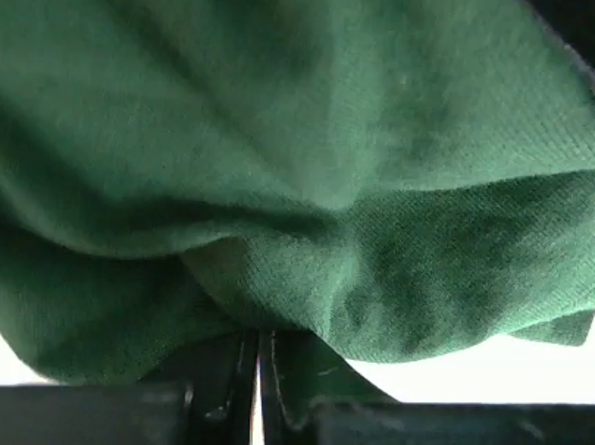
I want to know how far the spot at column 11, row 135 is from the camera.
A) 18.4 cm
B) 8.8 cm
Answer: B)
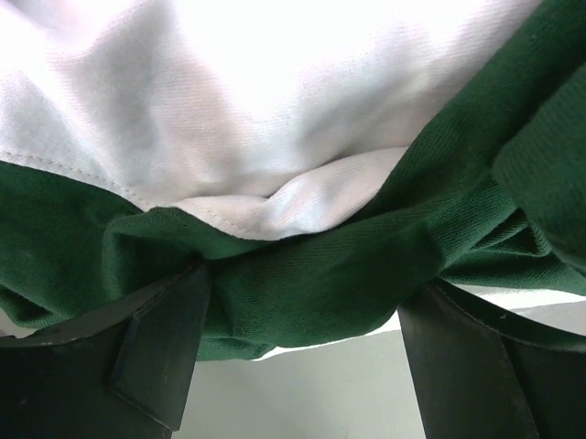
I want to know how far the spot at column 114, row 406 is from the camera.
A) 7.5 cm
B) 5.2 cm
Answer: A)
